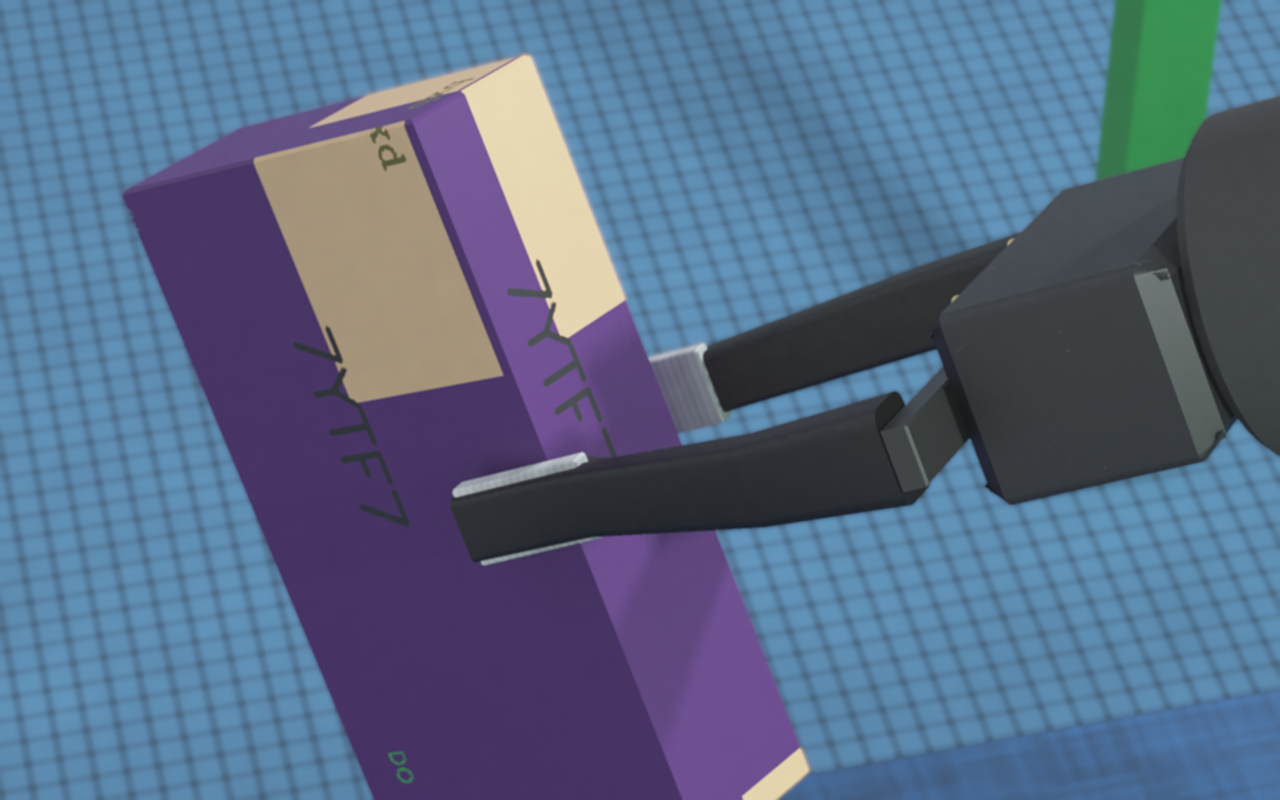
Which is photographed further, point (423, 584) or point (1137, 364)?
point (423, 584)

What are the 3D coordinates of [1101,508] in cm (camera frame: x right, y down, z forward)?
(26.1, 6.1, 236.1)

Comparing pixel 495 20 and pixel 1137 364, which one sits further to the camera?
pixel 495 20

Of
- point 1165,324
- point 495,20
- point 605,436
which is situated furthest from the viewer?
point 495,20

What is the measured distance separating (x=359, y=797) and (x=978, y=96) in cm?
68.2

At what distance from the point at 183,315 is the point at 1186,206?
0.23 meters

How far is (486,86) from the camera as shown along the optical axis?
2.804ft

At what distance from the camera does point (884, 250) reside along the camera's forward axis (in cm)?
251.7

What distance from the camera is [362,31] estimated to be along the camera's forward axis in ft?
8.74

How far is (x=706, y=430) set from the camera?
240.4 centimetres

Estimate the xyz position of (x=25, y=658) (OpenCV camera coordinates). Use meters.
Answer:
(-0.334, 0.141, 2.273)

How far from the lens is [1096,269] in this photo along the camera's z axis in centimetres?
78.3

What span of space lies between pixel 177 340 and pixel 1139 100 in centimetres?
60.6

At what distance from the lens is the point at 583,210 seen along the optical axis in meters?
0.87

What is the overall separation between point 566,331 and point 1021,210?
67.01 inches

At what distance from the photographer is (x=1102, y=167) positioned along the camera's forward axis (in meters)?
2.27

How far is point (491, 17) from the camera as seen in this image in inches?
105.31

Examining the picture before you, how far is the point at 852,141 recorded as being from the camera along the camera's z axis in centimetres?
258.9

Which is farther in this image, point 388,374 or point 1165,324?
point 388,374

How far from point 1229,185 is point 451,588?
0.659 ft

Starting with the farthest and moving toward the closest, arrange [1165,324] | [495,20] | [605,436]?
[495,20] → [605,436] → [1165,324]

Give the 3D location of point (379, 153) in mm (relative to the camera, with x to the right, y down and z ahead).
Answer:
(-53, -50, 846)

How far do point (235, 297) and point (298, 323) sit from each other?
1.7 centimetres
